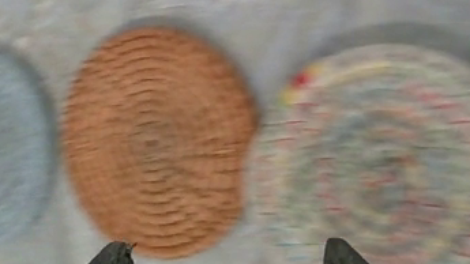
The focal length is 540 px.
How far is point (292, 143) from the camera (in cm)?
21.3
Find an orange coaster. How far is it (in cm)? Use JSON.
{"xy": [158, 138], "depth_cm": 24.6}
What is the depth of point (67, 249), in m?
0.275
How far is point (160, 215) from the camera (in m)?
0.245
